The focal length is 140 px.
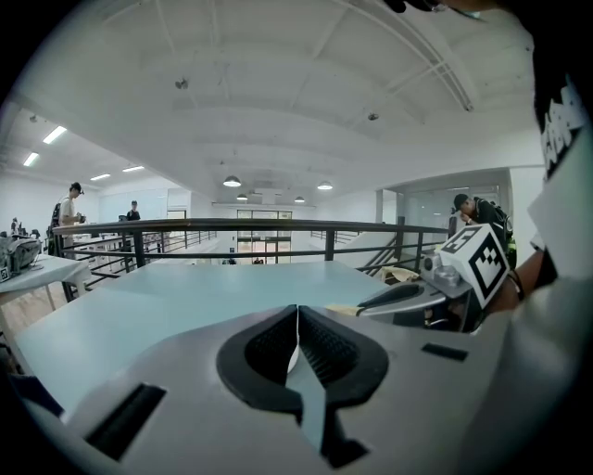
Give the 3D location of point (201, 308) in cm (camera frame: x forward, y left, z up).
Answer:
(33.2, 26.6, -20.4)

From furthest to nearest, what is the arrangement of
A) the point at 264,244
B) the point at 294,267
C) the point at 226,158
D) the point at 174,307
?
the point at 264,244 > the point at 226,158 > the point at 294,267 > the point at 174,307

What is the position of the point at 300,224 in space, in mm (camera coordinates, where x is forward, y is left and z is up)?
(909, -36, 83)

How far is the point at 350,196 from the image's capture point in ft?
16.652

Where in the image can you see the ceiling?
(278,83)

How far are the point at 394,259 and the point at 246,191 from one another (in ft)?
19.828

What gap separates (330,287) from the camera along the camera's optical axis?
1.748 ft

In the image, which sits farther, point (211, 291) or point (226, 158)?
point (226, 158)

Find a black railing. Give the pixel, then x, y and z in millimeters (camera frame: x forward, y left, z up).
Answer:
(278,224), at (863, 103, 79)

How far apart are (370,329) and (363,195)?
5.290 metres

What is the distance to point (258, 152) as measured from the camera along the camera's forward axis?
159.50 inches

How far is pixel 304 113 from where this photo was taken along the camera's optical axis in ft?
8.652

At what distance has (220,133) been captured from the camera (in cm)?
300.3

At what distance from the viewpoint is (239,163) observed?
452.8cm

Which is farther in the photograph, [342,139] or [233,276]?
[342,139]

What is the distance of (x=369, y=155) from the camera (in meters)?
3.918

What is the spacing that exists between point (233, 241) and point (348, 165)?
228.54 inches

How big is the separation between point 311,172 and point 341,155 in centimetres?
128.7

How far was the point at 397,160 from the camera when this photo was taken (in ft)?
10.339
